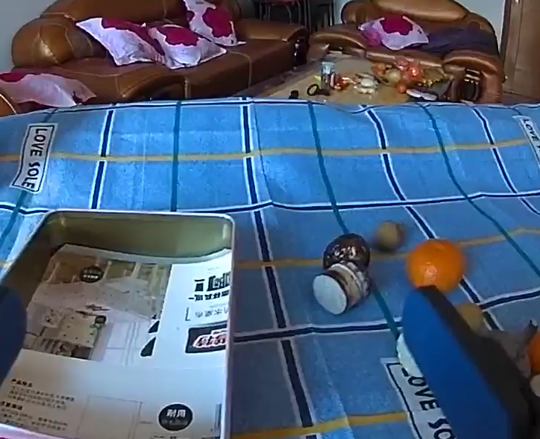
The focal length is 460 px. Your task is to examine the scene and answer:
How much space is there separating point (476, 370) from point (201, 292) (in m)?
0.27

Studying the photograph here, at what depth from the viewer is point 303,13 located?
12.221ft

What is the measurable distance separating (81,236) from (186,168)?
150mm

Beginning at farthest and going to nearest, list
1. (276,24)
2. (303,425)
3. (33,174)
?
(276,24), (33,174), (303,425)

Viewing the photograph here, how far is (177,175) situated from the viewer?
0.46m

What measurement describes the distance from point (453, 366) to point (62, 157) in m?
0.45

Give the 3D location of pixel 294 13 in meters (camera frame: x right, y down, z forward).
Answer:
(0.256, -1.805, 3.756)

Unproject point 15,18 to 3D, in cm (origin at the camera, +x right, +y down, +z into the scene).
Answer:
(-145.1, -113.2, 213.3)

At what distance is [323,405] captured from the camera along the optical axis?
9.83 inches

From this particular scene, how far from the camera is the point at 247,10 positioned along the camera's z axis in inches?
159.09

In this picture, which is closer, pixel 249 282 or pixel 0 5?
pixel 249 282

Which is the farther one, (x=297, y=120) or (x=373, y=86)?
(x=373, y=86)

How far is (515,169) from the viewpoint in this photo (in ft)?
1.68

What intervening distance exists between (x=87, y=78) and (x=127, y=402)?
1.98 metres

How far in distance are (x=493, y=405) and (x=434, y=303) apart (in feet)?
0.12

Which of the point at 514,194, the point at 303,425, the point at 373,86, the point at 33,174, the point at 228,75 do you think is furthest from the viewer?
the point at 228,75

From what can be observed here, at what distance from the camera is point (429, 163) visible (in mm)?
506

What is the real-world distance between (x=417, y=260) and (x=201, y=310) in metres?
0.17

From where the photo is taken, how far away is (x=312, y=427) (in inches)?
9.36

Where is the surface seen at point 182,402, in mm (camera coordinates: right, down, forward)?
(-48, 107, 248)

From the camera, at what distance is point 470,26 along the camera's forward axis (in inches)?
127.36

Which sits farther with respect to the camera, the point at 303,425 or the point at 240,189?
the point at 240,189

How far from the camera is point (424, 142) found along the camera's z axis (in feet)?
1.70
